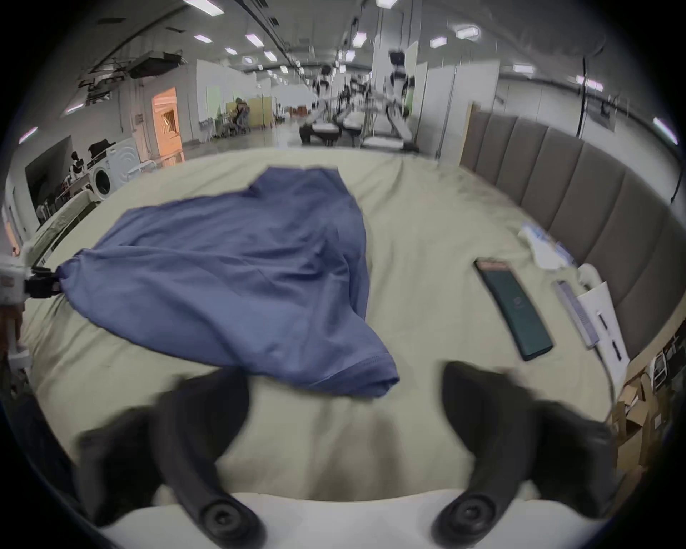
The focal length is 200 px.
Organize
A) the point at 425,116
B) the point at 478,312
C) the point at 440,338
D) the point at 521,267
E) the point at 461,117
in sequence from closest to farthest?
the point at 440,338
the point at 478,312
the point at 521,267
the point at 461,117
the point at 425,116

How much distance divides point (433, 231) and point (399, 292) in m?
0.16

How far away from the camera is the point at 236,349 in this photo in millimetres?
141

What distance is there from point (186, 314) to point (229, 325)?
5.5 cm

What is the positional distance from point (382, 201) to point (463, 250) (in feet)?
0.59

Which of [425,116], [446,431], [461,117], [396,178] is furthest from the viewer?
[425,116]

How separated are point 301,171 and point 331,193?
0.09 m

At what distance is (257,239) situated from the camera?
248mm

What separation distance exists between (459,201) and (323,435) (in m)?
0.54

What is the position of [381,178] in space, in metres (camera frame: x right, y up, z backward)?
(0.101, 0.254, -0.494)

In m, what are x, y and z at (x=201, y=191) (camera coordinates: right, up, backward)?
(-0.352, 0.207, -0.400)

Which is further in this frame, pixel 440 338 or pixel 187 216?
pixel 187 216

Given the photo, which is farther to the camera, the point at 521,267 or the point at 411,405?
the point at 521,267

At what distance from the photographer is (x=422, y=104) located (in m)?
2.83

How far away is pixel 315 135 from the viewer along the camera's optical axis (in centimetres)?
306.7

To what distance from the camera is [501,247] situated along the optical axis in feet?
1.00

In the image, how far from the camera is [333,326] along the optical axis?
5.37 inches

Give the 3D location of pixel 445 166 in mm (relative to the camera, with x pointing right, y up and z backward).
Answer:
(464, 490, -764)

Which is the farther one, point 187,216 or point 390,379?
point 187,216

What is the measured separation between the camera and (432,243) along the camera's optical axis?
0.29 meters

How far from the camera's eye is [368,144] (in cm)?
208.2

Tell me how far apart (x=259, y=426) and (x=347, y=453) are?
2.56 inches

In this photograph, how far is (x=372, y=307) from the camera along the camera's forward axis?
19.8 cm
